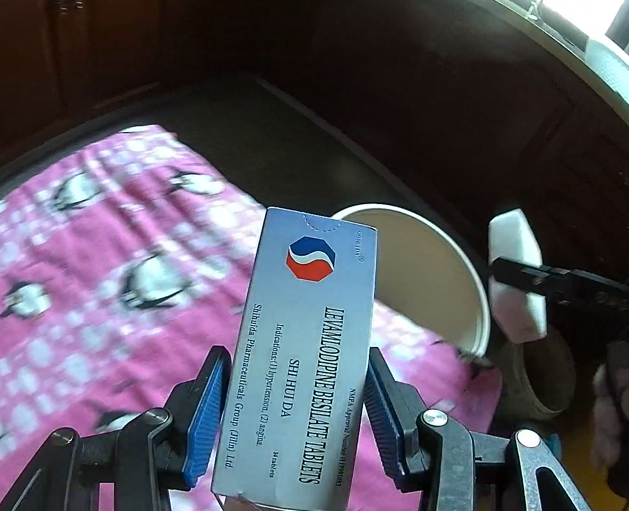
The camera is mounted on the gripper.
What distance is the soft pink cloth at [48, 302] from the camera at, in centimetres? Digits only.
19.2
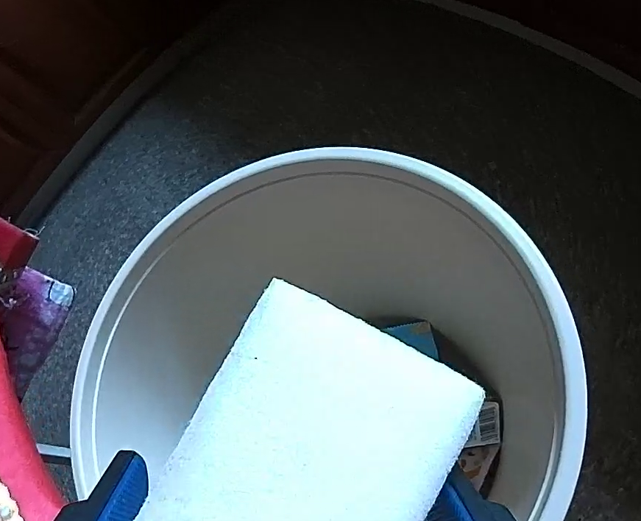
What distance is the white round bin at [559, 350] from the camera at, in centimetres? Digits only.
17.3
